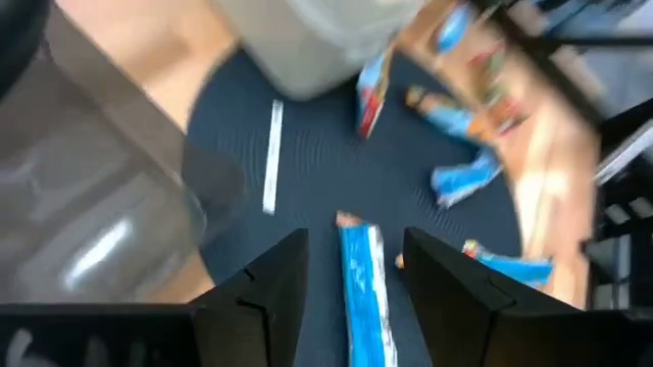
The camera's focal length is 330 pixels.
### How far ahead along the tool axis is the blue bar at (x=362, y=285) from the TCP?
Looks like 111 mm.

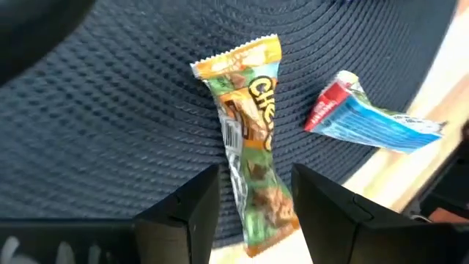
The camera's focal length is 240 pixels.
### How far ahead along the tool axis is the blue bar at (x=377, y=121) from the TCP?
Looks like 43 mm.

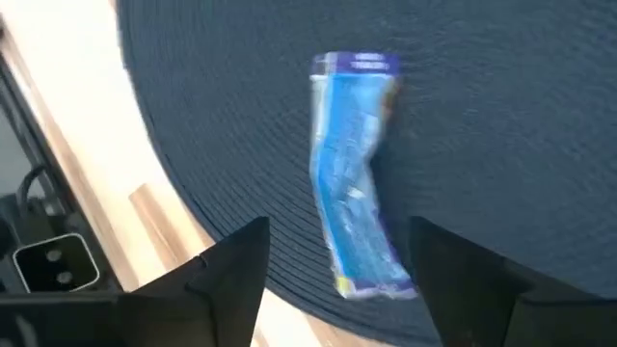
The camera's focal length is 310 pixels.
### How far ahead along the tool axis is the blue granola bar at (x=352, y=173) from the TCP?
Looks like 45 mm.

